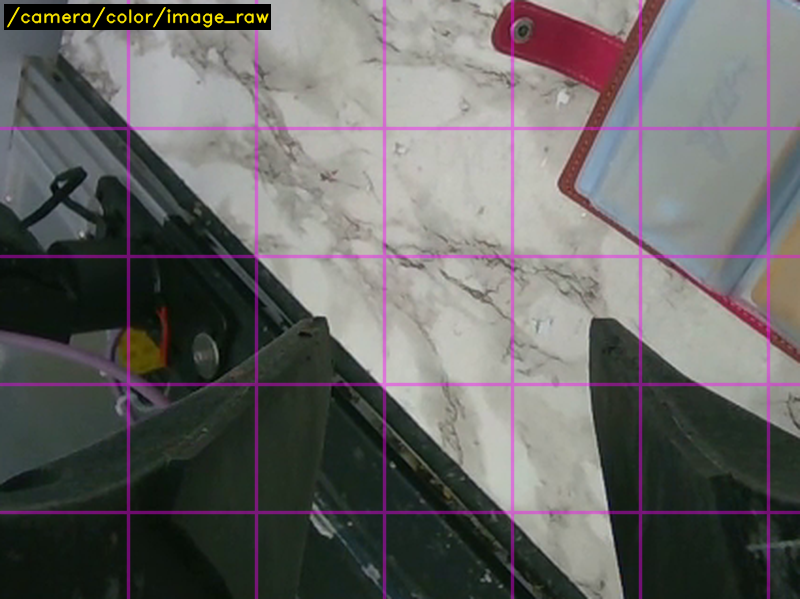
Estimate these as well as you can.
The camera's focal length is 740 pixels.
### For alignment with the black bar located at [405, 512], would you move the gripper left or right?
left

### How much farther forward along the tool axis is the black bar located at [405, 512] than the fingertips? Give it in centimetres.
It's 5 cm.

